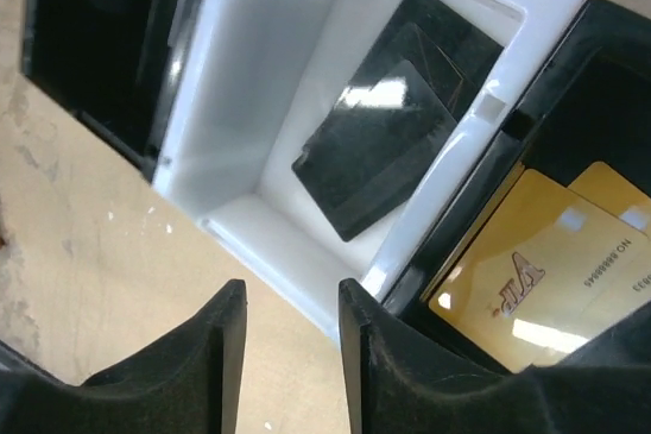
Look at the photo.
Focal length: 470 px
Input: Does nudging the black card near (393, 131) toward the left edge of the picture mean closing in on the gold cards near (548, 285) sideways?
Output: No
Input: If the black card near (393, 131) were nudged slightly to the left from the camera's view, would the black card near (393, 131) and the gold cards near (548, 285) end up further apart or closer together?
Output: Further apart
